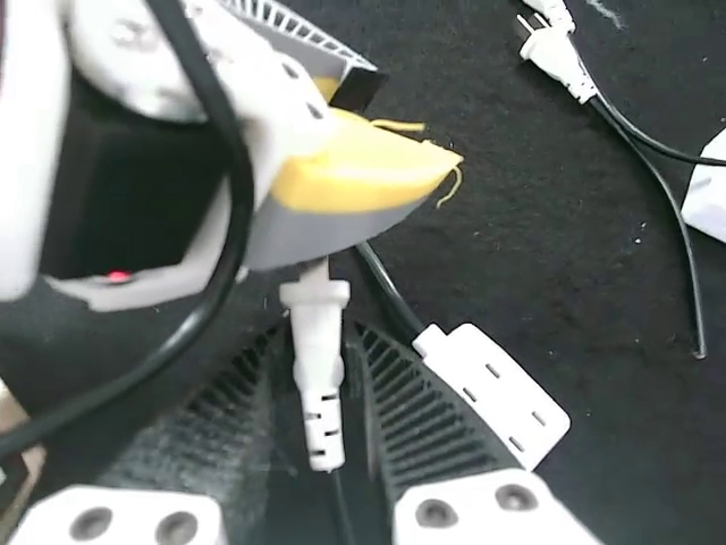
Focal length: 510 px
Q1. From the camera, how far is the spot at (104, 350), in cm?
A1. About 19 cm

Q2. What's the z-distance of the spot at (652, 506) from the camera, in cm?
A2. About 19 cm

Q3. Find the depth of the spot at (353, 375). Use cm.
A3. About 12 cm

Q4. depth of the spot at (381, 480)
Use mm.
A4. About 84 mm

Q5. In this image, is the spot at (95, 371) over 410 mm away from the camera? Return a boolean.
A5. False

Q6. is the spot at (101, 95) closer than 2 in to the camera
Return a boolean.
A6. False

